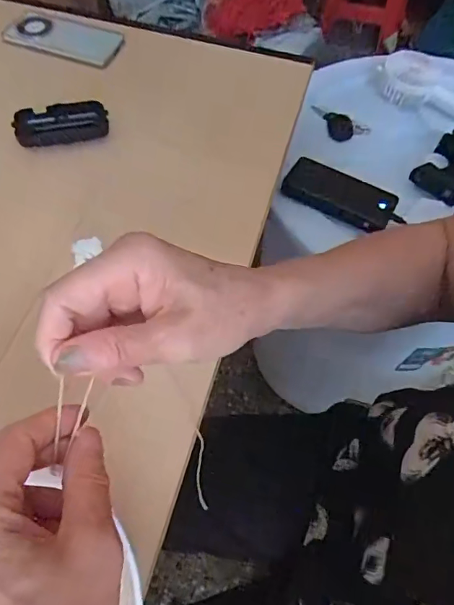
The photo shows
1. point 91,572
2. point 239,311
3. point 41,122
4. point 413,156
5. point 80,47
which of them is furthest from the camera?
point 413,156

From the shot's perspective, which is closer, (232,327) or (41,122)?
(232,327)

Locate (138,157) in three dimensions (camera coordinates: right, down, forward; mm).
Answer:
(-159, -248, 778)

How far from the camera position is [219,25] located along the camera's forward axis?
1175mm

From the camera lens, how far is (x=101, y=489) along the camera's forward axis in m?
0.191

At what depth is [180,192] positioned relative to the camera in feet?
2.800

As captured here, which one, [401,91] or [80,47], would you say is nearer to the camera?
[80,47]

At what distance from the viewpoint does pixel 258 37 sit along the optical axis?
1092 millimetres

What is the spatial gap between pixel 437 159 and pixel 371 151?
0.098m

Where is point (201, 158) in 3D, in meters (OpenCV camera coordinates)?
(-0.051, -0.251, 0.804)

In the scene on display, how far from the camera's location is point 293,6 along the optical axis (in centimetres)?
119.8

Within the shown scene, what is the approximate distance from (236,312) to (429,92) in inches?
30.45

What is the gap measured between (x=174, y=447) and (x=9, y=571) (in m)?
0.234

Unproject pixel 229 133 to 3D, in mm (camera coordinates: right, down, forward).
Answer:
(-1, -279, 766)

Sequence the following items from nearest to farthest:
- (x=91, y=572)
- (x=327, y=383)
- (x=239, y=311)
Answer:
(x=91, y=572), (x=239, y=311), (x=327, y=383)

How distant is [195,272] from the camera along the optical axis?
0.222 m

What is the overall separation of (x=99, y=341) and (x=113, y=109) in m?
0.608

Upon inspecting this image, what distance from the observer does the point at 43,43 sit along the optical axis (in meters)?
0.643

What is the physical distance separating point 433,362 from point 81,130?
682 mm

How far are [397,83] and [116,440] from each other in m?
0.781

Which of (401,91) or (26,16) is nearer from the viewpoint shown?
(26,16)

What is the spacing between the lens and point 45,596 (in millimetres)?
140

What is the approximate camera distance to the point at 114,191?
0.821 m
